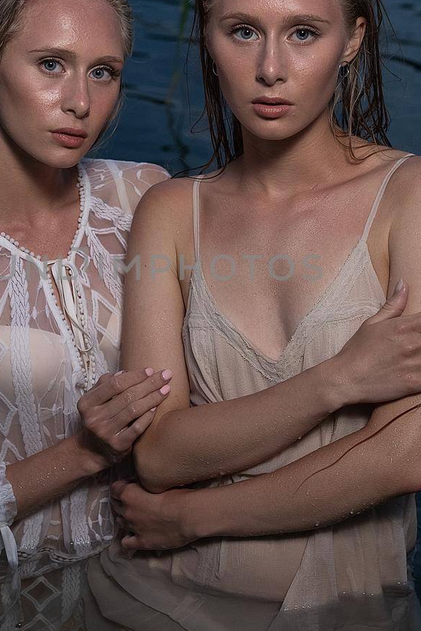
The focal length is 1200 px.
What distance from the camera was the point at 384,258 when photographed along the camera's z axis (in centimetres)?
275

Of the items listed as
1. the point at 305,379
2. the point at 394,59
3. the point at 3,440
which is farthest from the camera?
the point at 394,59

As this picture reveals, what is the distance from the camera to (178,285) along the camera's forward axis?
9.61 feet

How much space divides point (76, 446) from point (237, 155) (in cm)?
87

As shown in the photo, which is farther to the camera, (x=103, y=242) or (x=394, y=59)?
(x=394, y=59)

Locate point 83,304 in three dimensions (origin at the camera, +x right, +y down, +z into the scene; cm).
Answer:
(-32, -3, 305)

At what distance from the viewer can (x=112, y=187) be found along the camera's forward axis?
3307mm

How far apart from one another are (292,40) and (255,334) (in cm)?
68

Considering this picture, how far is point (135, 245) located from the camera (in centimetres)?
297

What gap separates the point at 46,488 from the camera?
299 centimetres

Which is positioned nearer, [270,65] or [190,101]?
[270,65]

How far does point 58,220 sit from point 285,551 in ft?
3.37

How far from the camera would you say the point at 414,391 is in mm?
2571

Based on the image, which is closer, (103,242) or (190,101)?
(103,242)

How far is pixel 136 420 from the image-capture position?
9.08 feet

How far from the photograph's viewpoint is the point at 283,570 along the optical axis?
2828mm

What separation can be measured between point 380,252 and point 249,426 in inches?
19.4

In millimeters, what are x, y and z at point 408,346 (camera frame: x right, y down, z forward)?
(413, 65, 2544)

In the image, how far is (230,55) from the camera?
2753 millimetres

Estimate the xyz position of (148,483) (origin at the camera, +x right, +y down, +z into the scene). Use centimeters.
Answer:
(-15, 40, 287)

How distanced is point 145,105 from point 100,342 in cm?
567

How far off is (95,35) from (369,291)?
2.98ft

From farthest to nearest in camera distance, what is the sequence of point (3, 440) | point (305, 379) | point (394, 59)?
1. point (394, 59)
2. point (3, 440)
3. point (305, 379)
